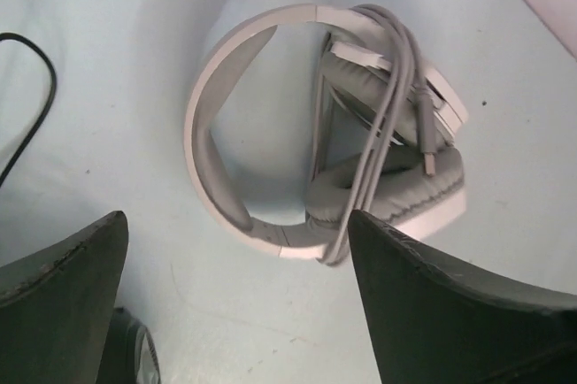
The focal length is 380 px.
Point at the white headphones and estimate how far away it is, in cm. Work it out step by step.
Pixel: (376, 76)
Edges: (184, 132), (453, 136)
Size in pixels = √((453 - 184)² + (136 - 132)²) = 269 px
True size ≈ 17.6 cm
Depth = focal length · true size / size in pixels = 380 · 17.6 / 269 = 24.9 cm
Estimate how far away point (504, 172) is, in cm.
39.7
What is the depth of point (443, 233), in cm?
38.3
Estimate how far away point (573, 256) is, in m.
0.459
